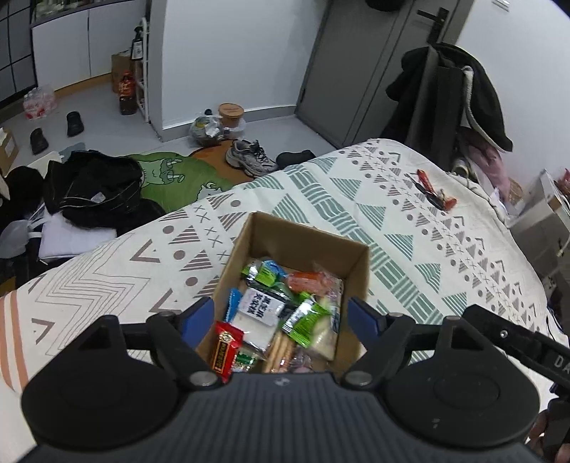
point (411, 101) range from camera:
740 millimetres
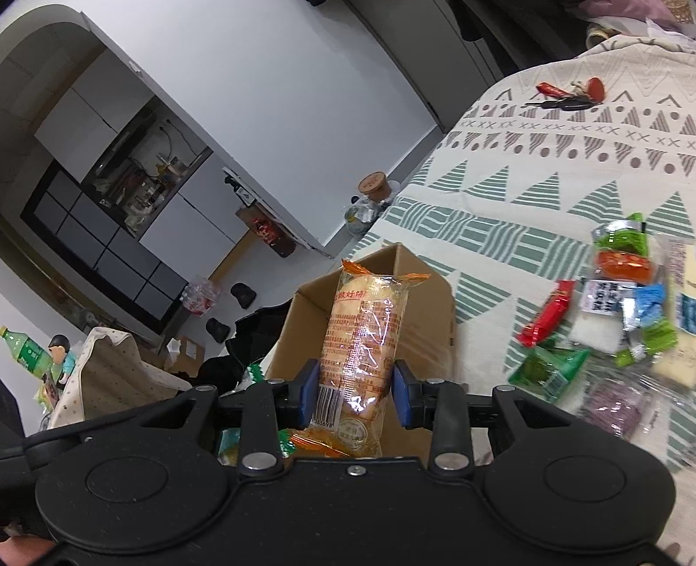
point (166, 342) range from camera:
2572 millimetres
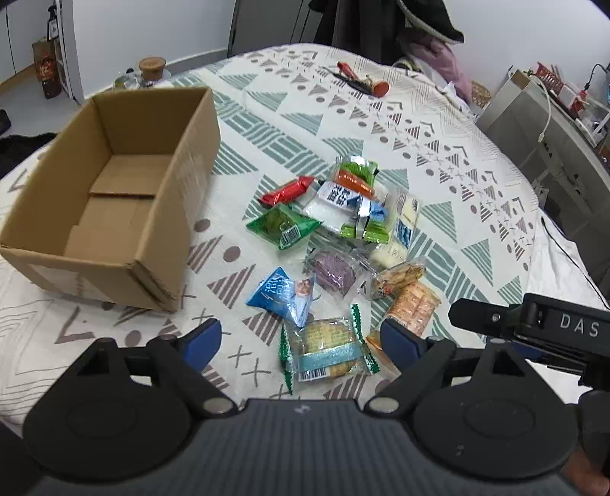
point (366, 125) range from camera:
426 millimetres
